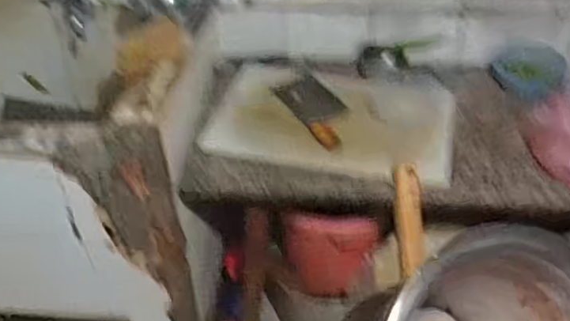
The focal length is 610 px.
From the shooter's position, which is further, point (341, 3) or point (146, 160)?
point (341, 3)

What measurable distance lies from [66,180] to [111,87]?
507mm

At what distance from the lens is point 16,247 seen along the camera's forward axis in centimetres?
141.1

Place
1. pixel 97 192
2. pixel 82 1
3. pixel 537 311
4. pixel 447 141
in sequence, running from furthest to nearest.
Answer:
pixel 82 1, pixel 447 141, pixel 97 192, pixel 537 311

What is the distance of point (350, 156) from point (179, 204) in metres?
0.332

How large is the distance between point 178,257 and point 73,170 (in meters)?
0.283

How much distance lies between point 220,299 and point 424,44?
792 mm

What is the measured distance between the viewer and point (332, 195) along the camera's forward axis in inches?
42.62

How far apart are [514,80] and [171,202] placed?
2.473 feet

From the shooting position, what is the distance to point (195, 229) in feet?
4.062

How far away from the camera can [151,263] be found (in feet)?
3.641

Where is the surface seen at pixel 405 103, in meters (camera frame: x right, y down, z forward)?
(0.244, -0.116, 1.212)

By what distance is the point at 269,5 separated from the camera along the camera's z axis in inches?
53.73

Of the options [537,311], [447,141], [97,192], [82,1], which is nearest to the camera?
[537,311]

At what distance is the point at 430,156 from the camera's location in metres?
1.093

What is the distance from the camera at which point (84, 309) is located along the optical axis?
57.80 inches

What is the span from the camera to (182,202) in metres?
1.154

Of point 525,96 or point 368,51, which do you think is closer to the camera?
point 525,96

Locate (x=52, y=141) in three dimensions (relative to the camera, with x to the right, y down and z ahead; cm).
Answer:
(-36.6, -3.0, 99.1)

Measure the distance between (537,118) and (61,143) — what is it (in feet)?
2.788

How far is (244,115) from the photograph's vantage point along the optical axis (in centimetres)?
122.8

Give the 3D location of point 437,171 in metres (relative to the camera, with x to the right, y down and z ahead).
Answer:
(0.272, 0.020, 1.065)

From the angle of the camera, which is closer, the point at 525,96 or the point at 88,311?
the point at 525,96
